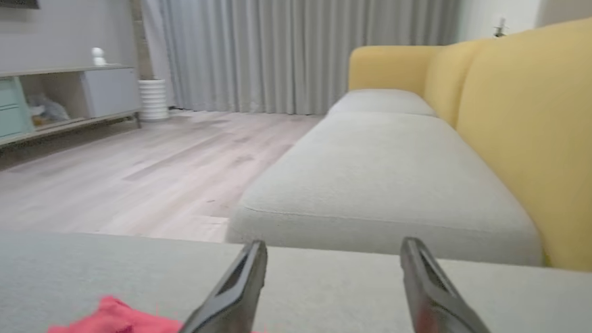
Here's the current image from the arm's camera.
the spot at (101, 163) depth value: 205.9 centimeters
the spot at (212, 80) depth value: 382.7 centimeters
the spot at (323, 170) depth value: 68.6 centimeters
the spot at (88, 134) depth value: 283.2 centimeters
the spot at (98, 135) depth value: 278.7 centimeters
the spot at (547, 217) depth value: 53.4 centimeters
